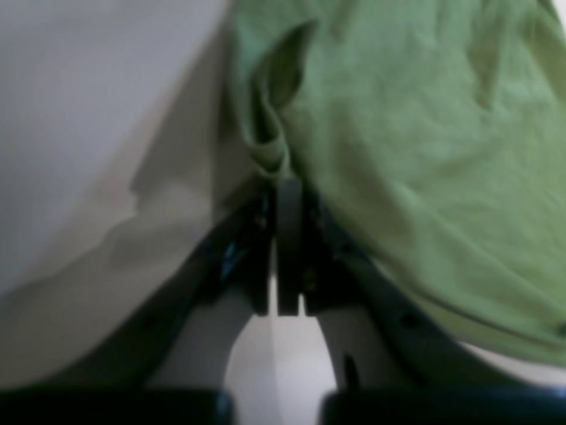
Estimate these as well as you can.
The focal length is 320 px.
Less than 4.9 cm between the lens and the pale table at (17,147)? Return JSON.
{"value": false}
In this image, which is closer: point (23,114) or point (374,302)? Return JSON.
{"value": "point (374,302)"}
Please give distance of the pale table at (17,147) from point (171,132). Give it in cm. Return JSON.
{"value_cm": 5.0}
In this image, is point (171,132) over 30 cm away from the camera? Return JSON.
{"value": false}
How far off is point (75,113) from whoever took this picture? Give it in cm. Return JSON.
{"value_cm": 11.2}
